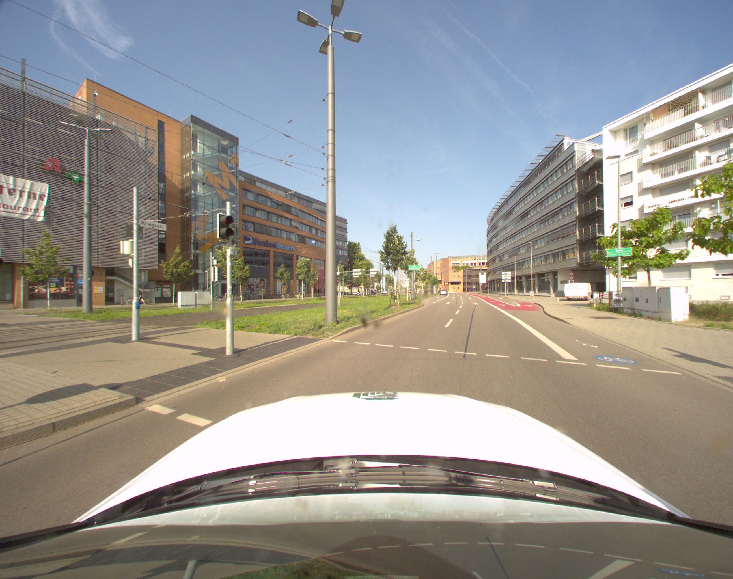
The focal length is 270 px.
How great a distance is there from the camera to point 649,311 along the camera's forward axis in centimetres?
1199

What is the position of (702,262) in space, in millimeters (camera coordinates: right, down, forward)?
(32677, -2494, 27116)

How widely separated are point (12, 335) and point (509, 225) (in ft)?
252

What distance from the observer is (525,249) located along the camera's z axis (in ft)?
189

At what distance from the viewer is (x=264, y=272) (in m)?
58.8

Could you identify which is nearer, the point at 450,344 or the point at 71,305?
the point at 450,344

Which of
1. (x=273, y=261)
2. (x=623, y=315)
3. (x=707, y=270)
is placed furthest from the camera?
(x=273, y=261)

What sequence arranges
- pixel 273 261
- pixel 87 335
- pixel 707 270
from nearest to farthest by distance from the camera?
1. pixel 87 335
2. pixel 707 270
3. pixel 273 261

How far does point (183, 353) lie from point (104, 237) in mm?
39677

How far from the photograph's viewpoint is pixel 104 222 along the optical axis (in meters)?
33.2

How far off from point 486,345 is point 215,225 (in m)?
7.30

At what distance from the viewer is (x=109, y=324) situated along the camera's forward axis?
42.6ft

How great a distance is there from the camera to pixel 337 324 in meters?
10.9

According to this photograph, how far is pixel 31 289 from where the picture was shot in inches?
1121

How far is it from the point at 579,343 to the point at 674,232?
49.4ft

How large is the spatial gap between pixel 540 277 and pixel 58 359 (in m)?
61.6

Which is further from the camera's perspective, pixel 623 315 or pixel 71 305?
pixel 71 305

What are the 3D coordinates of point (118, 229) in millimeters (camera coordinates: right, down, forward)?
(-31350, -7112, 33892)

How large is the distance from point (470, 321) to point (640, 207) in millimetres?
33364

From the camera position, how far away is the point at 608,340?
819cm

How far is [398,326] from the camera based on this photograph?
11.1 meters

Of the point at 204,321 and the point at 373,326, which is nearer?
the point at 373,326

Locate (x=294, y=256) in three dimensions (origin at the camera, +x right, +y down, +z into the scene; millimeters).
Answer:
(-18844, -7599, 67035)
